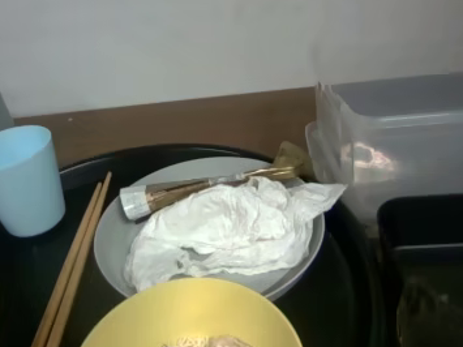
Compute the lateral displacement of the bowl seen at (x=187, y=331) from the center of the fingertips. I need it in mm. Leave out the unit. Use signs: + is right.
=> -5
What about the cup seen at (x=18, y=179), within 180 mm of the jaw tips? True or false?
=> False.
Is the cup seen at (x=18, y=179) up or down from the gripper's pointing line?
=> down
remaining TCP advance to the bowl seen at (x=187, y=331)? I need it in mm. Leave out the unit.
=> 103
